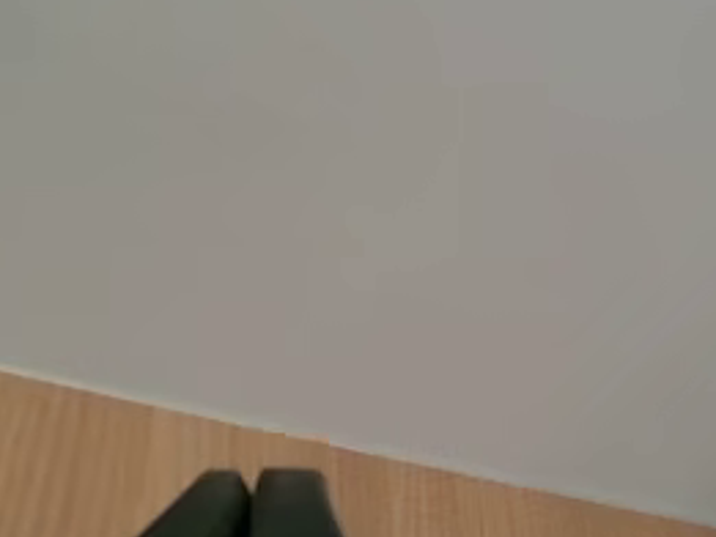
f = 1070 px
[request] Check which of the spot at pixel 34,146 and the spot at pixel 300,404 is farther from the camera.
[reply] the spot at pixel 300,404
[request] Which one is farther, camera-wise: the spot at pixel 157,393 or the spot at pixel 165,108?
[reply] the spot at pixel 157,393
[request] As seen in the photo, which lies farther from the camera: the spot at pixel 53,17 or the spot at pixel 163,335?
[reply] the spot at pixel 163,335
[request] So how far away from us is the spot at pixel 344,261 in this picture?
[reply] roughly 34.2 cm
[request] Estimate the true distance between the spot at pixel 165,108 and the spot at pixel 34,146.
[reply] roughly 4.1 cm
[request] Checking: how far is the spot at pixel 163,335 from the spot at pixel 53,17?
[reply] roughly 11.3 cm
